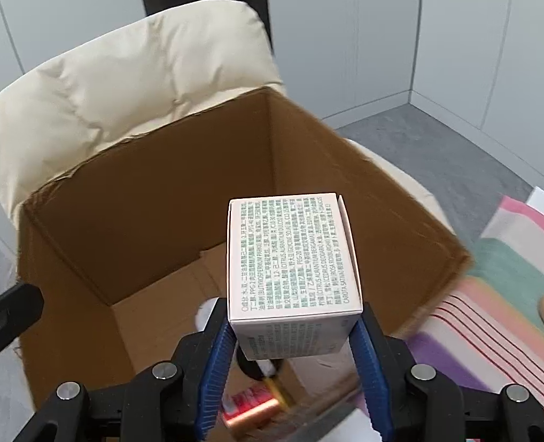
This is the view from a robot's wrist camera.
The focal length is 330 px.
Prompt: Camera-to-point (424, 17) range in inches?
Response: 44.7 in

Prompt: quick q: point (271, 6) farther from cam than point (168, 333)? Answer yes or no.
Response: yes

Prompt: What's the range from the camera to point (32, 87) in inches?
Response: 14.5 in

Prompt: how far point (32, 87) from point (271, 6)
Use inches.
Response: 30.8 in

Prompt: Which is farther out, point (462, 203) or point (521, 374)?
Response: point (462, 203)

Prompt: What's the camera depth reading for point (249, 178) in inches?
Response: 16.3 in

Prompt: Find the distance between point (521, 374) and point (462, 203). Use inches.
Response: 35.6 in

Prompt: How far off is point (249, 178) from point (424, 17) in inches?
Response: 51.4 in

